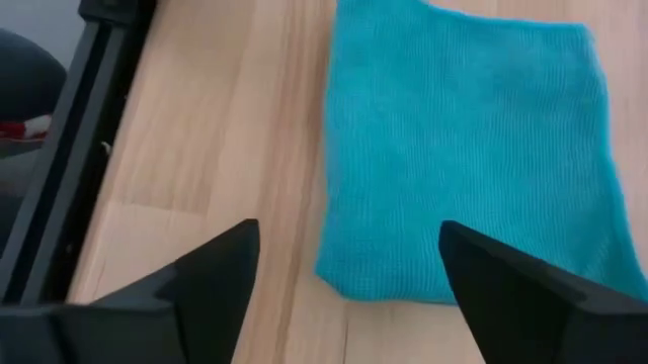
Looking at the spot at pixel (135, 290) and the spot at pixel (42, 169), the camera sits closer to the spot at pixel (135, 290).
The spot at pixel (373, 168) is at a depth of 15.1cm.
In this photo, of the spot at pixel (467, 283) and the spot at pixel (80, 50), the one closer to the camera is the spot at pixel (467, 283).
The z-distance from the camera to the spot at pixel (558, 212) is 16.0cm.
